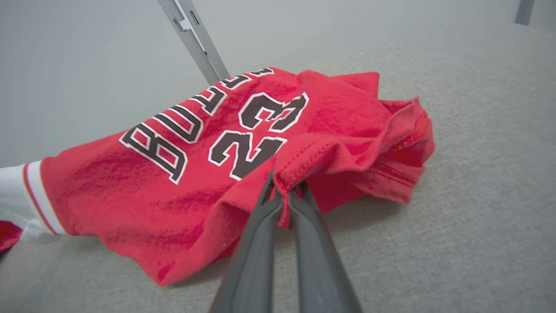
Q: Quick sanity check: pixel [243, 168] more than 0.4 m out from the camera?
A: No
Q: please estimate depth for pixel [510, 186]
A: 0.126 m
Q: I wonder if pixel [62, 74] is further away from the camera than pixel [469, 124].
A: Yes
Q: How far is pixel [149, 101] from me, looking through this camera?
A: 0.719 m
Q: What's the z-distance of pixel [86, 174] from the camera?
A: 0.175 m
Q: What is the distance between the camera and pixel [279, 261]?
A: 0.143 m
